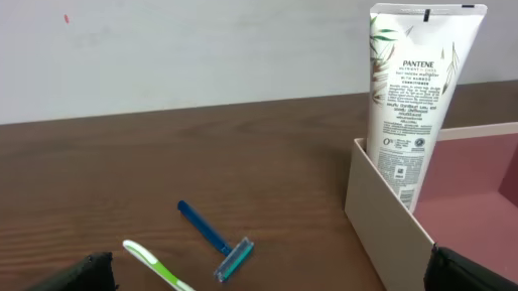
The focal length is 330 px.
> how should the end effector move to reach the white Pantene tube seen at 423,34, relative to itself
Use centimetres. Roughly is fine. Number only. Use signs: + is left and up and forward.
(-11, 4, 17)
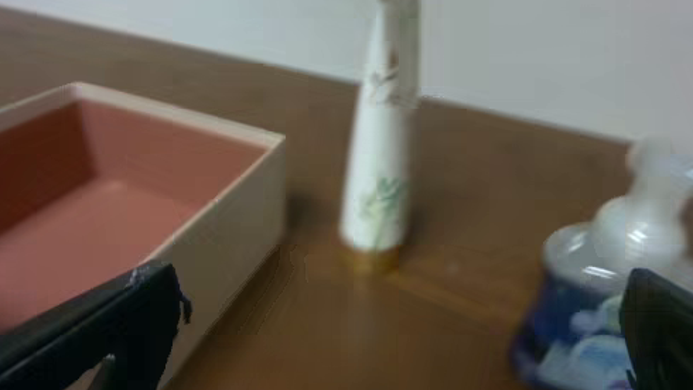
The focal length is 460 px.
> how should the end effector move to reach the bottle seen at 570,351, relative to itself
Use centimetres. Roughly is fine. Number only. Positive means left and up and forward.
(-10, -14, 11)
